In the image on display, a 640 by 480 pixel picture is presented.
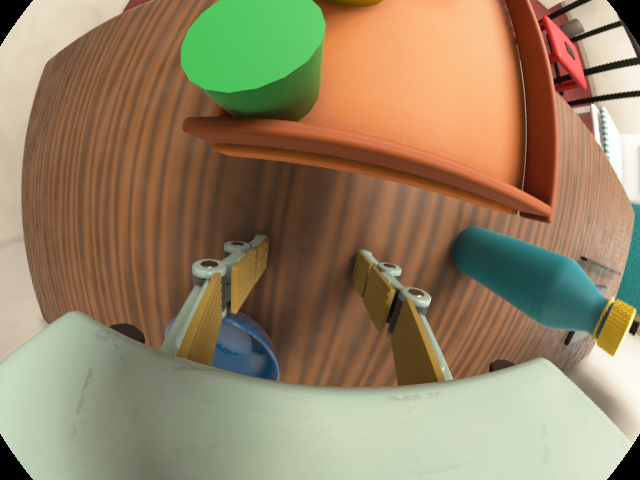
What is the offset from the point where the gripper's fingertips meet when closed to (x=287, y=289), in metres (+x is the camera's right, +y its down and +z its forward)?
(-0.026, 0.028, 0.029)

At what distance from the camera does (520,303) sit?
120mm

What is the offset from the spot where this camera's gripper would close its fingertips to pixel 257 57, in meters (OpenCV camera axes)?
(-0.005, -0.061, -0.164)

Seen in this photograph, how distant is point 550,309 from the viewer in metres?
0.09

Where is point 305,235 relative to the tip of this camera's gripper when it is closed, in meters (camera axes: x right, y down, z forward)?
(-0.006, -0.028, 0.017)

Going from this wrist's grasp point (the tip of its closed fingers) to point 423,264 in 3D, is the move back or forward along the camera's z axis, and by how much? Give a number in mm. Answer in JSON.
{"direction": "forward", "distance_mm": 28}

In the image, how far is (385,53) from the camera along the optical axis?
63 millimetres

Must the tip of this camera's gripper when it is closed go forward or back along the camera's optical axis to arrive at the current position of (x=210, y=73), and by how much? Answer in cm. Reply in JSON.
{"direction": "back", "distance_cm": 16.4}

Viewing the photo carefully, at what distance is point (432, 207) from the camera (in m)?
0.21

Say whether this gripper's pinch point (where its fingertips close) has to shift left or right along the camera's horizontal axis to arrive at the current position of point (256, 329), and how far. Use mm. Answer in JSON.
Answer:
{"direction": "left", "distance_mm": 52}

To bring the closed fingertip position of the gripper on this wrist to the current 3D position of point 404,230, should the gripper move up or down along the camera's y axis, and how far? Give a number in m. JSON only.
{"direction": "up", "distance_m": 0.033}

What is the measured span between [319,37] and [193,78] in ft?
0.09

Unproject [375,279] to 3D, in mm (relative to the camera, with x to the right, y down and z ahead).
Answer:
(40, 29, 158)

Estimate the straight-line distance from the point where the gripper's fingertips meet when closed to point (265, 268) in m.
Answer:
0.05

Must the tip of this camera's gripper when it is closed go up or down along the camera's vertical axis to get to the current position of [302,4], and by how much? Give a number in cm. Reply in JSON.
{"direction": "up", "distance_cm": 7.7}

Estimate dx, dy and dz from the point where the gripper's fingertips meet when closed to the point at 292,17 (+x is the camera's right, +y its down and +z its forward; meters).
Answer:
(0.001, -0.072, -0.167)

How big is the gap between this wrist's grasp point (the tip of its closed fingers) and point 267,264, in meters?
0.05

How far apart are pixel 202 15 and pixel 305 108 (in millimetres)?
43

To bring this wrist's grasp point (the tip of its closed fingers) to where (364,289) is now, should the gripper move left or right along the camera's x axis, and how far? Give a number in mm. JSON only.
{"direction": "right", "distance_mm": 45}

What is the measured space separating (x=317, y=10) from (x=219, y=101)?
3.2 cm
